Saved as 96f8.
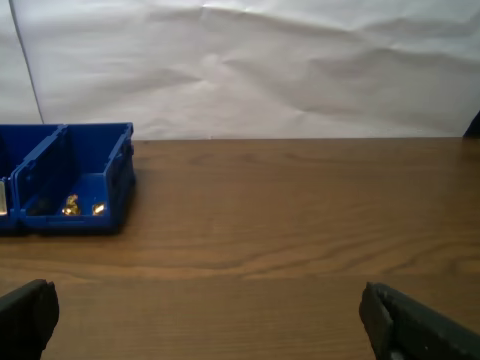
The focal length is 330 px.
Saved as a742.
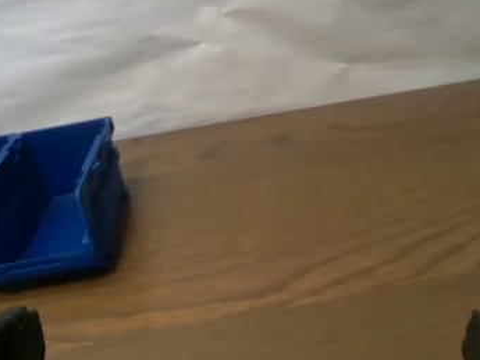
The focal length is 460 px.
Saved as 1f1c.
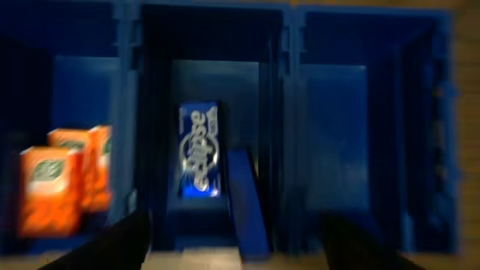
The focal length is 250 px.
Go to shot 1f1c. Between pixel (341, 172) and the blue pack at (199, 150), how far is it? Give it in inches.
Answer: Roughly 5.1in in a straight line.
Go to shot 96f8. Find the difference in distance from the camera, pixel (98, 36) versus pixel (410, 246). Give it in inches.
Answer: Pixel (98, 36) sits 4.6in further back.
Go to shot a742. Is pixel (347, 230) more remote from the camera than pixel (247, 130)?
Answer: No
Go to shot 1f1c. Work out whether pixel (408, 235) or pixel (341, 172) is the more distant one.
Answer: Pixel (341, 172), it's more distant.
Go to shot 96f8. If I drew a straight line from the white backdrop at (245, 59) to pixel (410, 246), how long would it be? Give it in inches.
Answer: About 14.2in.
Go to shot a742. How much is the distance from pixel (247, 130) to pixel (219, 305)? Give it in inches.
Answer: 11.7in
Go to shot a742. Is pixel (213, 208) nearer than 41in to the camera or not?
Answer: Yes
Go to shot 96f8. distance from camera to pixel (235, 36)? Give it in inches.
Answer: It's about 20.4in away.
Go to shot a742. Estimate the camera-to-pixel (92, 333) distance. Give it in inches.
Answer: Somewhere near 13.1in.
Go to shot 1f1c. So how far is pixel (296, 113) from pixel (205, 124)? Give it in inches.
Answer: That's roughly 3.2in.
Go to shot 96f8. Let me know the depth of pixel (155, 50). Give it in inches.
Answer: Approximately 20.3in.
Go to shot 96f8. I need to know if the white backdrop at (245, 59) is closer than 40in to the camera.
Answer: Yes
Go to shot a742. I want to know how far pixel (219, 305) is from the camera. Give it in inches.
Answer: It's 13.2in away.
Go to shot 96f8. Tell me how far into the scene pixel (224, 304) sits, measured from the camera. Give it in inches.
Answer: Approximately 11.6in.
